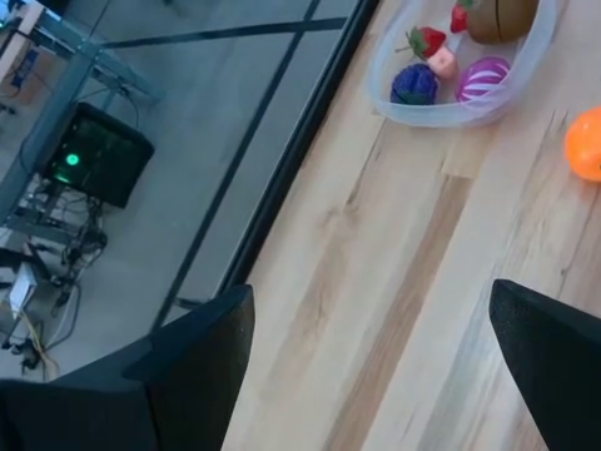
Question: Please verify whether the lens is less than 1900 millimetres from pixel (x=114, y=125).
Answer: No.

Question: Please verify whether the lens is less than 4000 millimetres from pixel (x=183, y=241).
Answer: Yes.

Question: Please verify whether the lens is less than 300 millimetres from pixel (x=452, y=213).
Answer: No.

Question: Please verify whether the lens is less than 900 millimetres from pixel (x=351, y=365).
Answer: Yes.

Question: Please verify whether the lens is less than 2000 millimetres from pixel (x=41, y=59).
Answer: No.

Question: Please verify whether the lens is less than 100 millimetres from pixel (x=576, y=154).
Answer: No.

